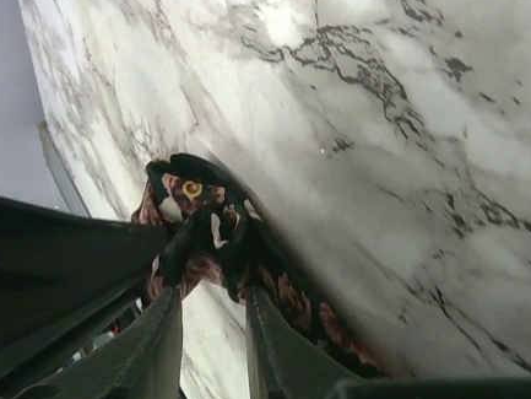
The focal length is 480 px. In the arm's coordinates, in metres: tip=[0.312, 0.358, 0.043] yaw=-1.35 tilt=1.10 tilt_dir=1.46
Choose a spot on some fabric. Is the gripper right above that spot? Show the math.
Fabric: at (222, 244)
Going straight down, the gripper lands at: (213, 295)
Gap right in the image ≈ -0.019 m
Gap up in the image ≈ 0.003 m
Image right, in the arm's axes = (cos(yaw), sin(yaw)) = (cos(-1.35), sin(-1.35)) = (0.219, -0.976)
Image up, in the arm's axes = (-sin(yaw), cos(yaw)) = (0.976, 0.219)
Move = gap right * image right + gap up * image up = -0.019 * (0.219, -0.976) + 0.003 * (0.976, 0.219) = (-0.001, 0.019) m
New position = tip + move = (0.312, 0.358) + (-0.001, 0.019) = (0.311, 0.377) m
Length of the move = sqrt((-0.001)^2 + 0.019^2) = 0.019 m
Lined up (within 0.02 m)? 0.019 < 0.02, so yes
